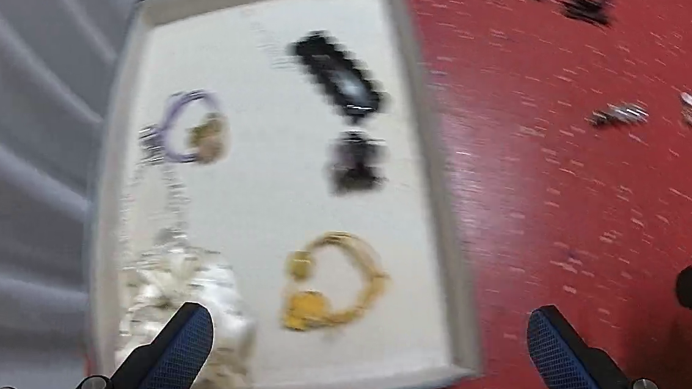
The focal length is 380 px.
**Question:** I'm about to grab the black beaded hair clip located at (x=331, y=66). How wide is it in millimeters? Leave out the unit.
**Answer:** 29

**Question:** From the camera, how far is the black beaded hair clip located at (x=331, y=66) in millimeters? Leave out the unit.
**Answer:** 242

